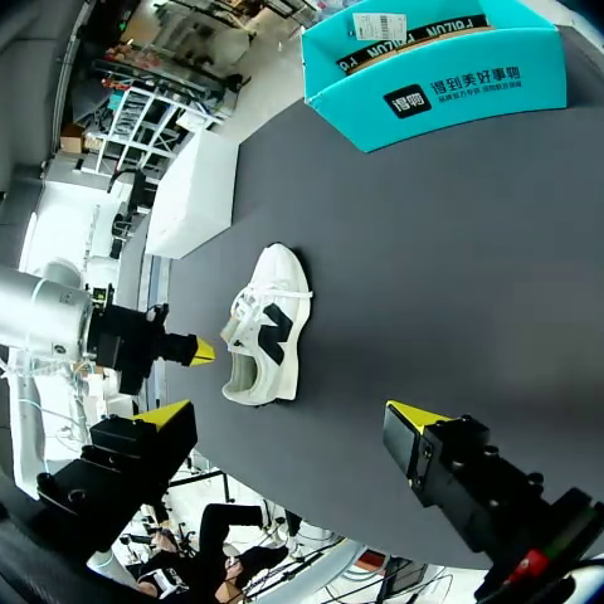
Width of the shoe at (269, 311) please. I need it in inches. No need to be exact.
~5 inches
Figure out whether the shoe at (269, 311) or the white box at (191, 210) is nearer the camera.
the shoe
How distant is the white box at (191, 210) from the teal box at (356, 100) (inches)? No need to be exact.
~18 inches
How long does the shoe at (269, 311) measure from end to end (inches)? No need to be exact.
~11 inches
